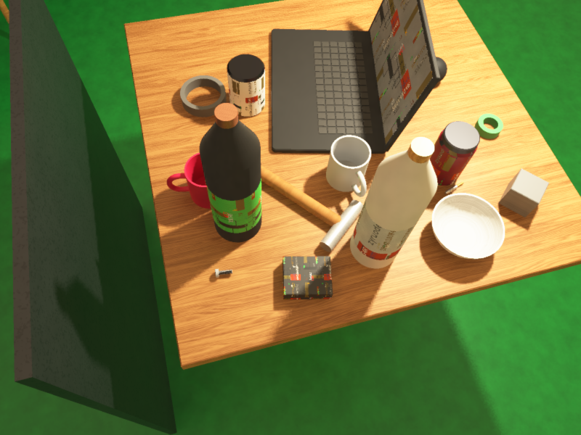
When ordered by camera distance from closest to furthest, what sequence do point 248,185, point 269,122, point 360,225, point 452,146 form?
point 248,185
point 360,225
point 452,146
point 269,122

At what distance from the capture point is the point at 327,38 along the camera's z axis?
1113mm

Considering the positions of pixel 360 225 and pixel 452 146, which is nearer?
pixel 360 225

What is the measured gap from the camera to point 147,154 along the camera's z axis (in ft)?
3.132

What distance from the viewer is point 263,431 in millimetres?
1511

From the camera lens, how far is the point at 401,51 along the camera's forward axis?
93.5 centimetres

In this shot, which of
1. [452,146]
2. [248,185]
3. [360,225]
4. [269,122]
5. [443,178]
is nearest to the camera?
[248,185]

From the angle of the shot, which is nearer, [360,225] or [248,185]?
[248,185]

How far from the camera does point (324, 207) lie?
0.890 meters

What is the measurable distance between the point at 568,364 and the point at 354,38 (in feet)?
4.401

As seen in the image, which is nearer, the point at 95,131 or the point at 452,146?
the point at 452,146

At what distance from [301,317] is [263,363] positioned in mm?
861

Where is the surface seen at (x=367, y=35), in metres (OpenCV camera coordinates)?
(0.179, -0.428, 1.123)

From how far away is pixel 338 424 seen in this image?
1.531m

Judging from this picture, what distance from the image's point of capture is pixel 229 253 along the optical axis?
2.838ft

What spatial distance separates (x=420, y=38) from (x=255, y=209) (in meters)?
0.428

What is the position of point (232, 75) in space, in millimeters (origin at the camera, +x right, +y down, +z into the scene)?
(-110, -273, 917)

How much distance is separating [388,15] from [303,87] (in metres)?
0.233

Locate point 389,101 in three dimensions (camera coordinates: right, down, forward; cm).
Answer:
(20.0, -23.5, 96.8)

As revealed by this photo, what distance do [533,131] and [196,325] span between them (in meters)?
0.803

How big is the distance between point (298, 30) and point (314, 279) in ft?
2.034

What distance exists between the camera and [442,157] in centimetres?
88.1

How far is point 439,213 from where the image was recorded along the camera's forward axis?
89.5 cm
